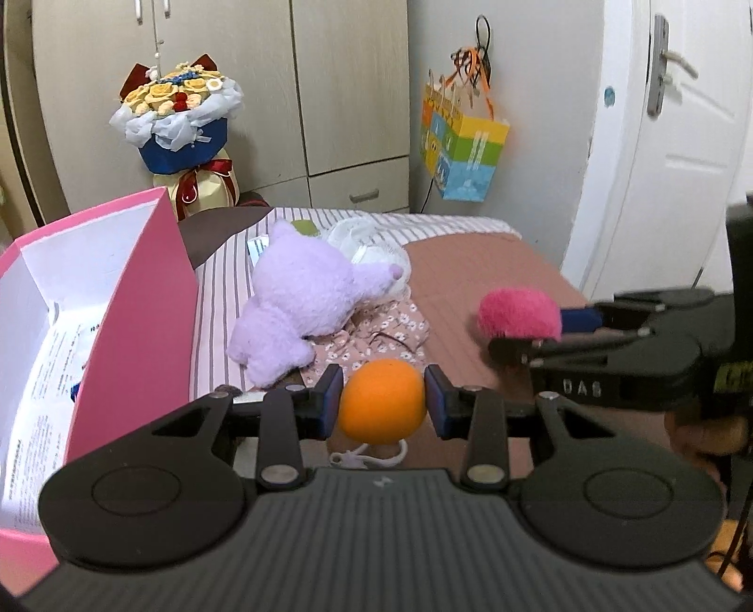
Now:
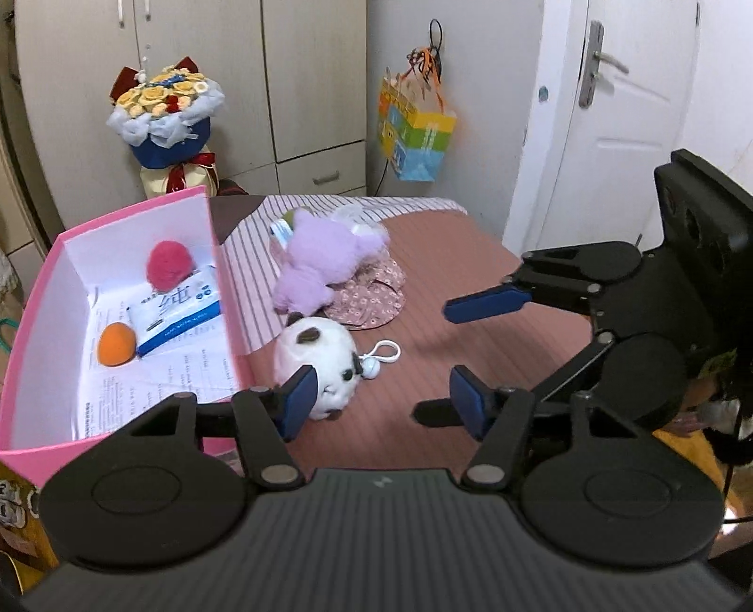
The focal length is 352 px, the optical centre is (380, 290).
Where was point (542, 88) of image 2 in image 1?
[608, 89]
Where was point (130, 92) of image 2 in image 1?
[138, 90]
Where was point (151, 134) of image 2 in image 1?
[155, 135]
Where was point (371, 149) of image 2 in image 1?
[415, 167]
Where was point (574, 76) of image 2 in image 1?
[642, 77]
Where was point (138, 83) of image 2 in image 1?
[149, 80]
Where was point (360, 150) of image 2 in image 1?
[402, 167]
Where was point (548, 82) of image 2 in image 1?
[614, 82]
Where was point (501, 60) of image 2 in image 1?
[559, 56]
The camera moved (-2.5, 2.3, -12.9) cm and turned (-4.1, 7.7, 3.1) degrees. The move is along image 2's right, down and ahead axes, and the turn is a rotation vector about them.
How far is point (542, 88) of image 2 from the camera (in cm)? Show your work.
Match in image 1: (608, 89)
Lens distortion: too large to triangulate
Depth by eye ~ 57.2 cm
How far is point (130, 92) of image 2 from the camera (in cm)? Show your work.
Match in image 1: (138, 90)
Lens distortion: too large to triangulate
Depth by eye ~ 50.8 cm
